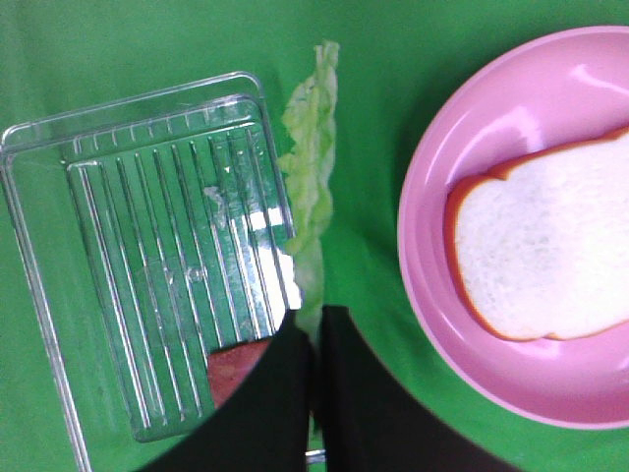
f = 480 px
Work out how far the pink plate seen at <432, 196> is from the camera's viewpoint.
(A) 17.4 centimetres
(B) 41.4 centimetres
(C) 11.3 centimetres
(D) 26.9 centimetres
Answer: D
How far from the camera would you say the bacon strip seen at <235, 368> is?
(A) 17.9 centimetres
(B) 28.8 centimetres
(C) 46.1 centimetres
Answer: B
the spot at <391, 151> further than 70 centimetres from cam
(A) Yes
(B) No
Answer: B
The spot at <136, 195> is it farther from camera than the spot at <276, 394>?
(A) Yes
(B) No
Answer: A
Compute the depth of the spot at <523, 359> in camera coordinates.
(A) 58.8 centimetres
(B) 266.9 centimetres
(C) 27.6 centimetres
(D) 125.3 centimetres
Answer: C
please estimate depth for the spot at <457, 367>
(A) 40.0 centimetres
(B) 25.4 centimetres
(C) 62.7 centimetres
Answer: B
